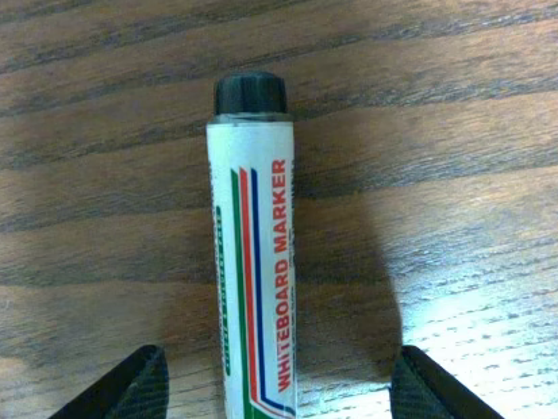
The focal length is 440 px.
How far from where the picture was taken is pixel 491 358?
0.326 ft

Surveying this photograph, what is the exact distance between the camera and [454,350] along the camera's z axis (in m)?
0.099

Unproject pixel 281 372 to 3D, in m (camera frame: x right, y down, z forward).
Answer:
(0.000, 0.031, 0.083)

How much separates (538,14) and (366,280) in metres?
0.064

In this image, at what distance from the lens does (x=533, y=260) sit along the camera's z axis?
3.76 inches

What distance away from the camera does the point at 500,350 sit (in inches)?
3.90

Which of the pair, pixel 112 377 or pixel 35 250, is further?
pixel 35 250

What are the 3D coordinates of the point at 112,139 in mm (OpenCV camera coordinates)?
(-35, -15, 92)

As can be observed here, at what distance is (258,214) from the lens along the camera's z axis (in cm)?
7.7

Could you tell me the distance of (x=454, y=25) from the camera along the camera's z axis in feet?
0.288

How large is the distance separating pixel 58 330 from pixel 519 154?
0.357 feet

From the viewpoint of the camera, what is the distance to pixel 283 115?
0.256 feet

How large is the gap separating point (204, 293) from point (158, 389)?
0.022m

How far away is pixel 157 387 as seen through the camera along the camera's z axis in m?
0.090

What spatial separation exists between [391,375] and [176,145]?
70 mm

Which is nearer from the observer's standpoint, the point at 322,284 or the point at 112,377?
the point at 112,377

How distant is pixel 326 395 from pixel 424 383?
0.108ft

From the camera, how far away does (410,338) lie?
99 millimetres

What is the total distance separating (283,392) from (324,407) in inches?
0.91

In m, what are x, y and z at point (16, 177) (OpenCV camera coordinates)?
(-0.057, -0.007, 0.094)
